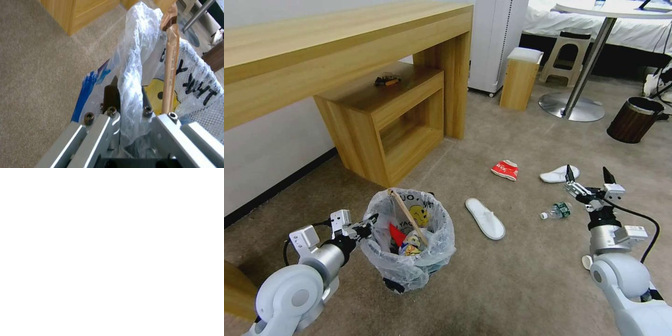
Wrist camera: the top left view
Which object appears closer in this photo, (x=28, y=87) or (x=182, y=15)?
(x=28, y=87)

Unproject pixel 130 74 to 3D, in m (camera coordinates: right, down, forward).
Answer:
(0.016, -0.006, 0.097)

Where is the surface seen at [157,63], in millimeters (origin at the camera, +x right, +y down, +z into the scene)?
(82, -26, 203)

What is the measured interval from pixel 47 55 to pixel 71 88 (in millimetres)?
151

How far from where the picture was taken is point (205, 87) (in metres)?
0.204

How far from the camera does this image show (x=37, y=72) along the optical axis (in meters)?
0.452

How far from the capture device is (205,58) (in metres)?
1.447

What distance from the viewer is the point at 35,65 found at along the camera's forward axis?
460 millimetres

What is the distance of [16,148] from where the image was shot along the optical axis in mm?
339

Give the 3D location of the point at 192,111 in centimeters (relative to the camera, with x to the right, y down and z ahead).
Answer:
(16.2, 4.2, 22.7)

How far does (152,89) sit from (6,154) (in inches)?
16.63

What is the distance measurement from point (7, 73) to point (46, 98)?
144 millimetres

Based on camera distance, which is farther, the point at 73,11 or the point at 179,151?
the point at 73,11

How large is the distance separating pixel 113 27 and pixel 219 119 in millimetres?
718

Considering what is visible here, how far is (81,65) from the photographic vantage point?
562mm

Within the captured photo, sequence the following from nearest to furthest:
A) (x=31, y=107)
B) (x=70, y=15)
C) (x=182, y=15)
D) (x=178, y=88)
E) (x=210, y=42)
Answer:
(x=178, y=88), (x=31, y=107), (x=70, y=15), (x=182, y=15), (x=210, y=42)

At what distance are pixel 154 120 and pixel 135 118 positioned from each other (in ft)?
0.046

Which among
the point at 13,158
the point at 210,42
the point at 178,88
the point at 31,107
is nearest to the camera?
the point at 178,88

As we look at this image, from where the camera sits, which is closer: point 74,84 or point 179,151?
point 179,151

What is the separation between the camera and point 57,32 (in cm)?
57.0

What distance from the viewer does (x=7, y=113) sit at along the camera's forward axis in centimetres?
36.3

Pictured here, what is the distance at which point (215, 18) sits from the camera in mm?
2293

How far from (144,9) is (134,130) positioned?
11.1cm
